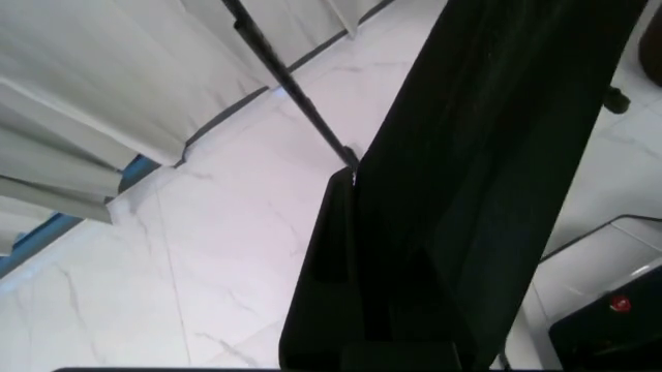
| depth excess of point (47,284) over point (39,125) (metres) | 0.32 |
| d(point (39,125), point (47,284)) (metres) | 0.79 |
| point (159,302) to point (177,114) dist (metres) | 0.78 |
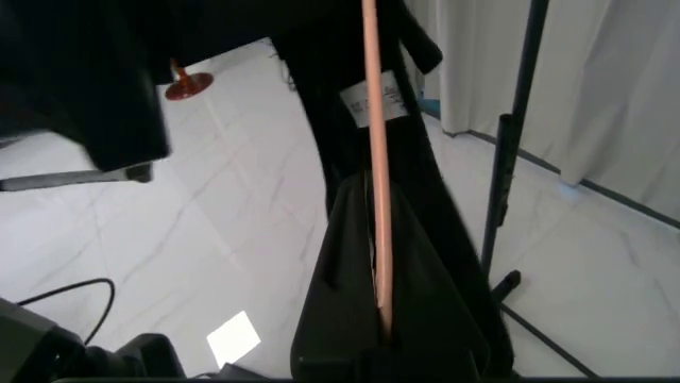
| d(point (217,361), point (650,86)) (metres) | 1.62 |
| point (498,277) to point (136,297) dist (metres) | 1.42 |
